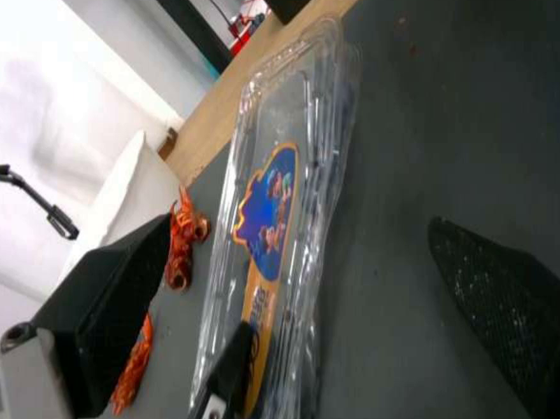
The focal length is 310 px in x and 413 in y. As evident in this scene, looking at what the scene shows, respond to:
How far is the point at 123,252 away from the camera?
8.8cm

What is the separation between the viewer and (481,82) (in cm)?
18.6

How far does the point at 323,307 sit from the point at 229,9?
0.988 metres

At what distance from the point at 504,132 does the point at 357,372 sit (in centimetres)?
12.3

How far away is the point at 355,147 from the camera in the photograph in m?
0.242

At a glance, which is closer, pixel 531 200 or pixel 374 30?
pixel 531 200

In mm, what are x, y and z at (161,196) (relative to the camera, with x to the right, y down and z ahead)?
(-165, -13, 424)

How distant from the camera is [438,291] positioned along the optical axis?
0.507ft

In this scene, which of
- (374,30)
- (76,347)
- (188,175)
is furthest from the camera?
(188,175)

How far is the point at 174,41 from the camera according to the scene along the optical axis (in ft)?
2.626

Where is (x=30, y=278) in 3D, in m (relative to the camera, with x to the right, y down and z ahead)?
(-0.933, 0.195, 1.118)

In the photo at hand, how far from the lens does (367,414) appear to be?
0.503 feet

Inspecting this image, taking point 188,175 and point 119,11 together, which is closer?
point 188,175

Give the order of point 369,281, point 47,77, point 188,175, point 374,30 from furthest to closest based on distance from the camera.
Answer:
point 47,77 > point 188,175 > point 374,30 > point 369,281

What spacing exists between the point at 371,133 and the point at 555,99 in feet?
0.348

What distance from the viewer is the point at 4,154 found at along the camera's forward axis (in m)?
0.787

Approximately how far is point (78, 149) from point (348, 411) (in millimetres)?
843

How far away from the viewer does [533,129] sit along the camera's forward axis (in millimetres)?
154

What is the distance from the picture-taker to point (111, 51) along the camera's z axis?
62.6cm

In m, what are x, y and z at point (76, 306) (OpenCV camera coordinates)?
(-0.049, 0.017, 0.072)

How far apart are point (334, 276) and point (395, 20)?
0.186 meters

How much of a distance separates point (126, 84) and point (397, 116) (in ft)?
1.947
